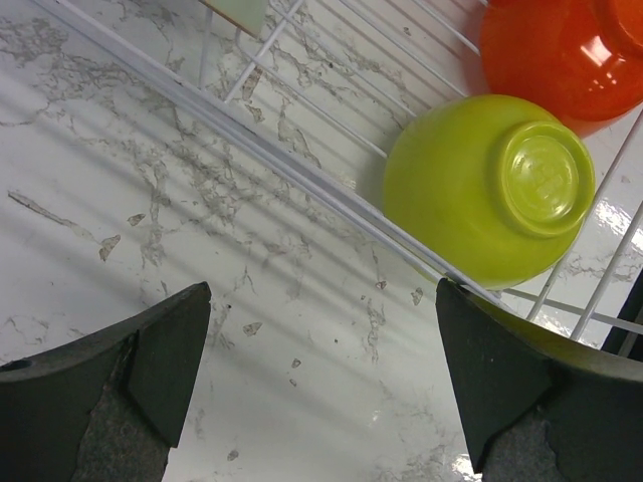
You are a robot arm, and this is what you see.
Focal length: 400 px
Q: how far are the fingertips from the dish rack at (367, 130) in m? Format: JSON
=> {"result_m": 0.134}
How far across, left or right, is the yellow-green bowl at (489, 180) from the jaws in m? Format: JSON Positive means right.
=> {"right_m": 0.072}
What's the depth of the yellow-green bowl at (489, 180) in this frame in m? Format: JSON
=> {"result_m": 0.170}
